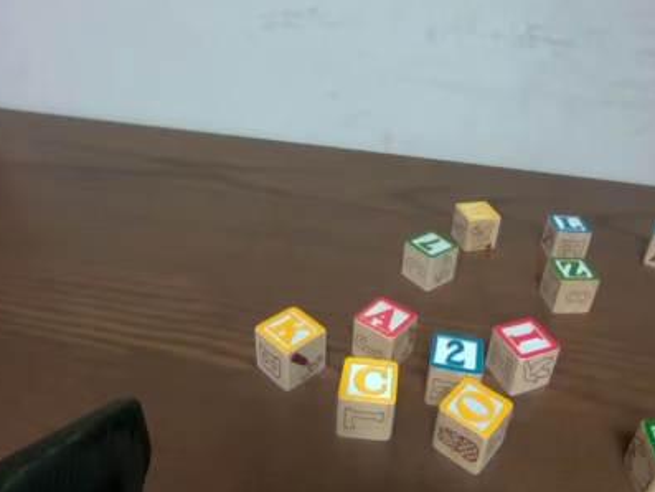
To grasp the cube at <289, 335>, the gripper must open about 4.3 cm.
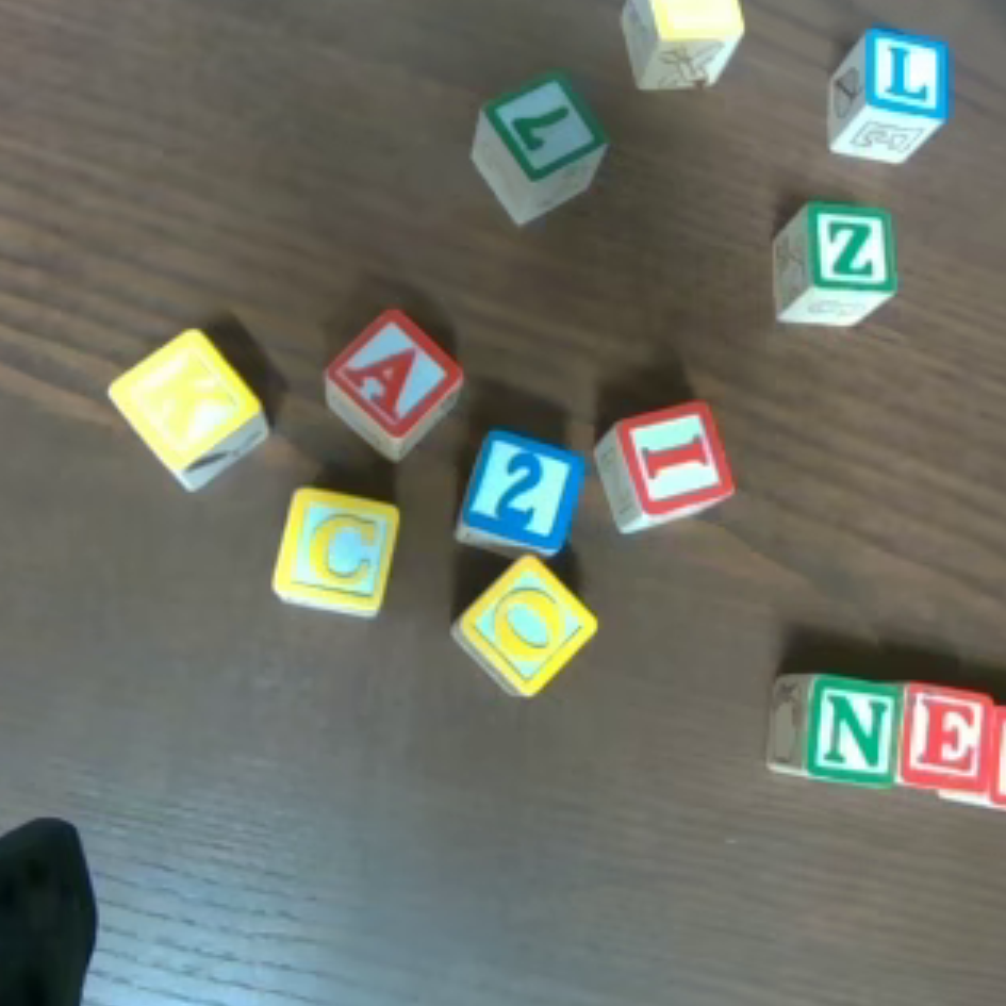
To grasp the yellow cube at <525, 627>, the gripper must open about 3.2 cm.
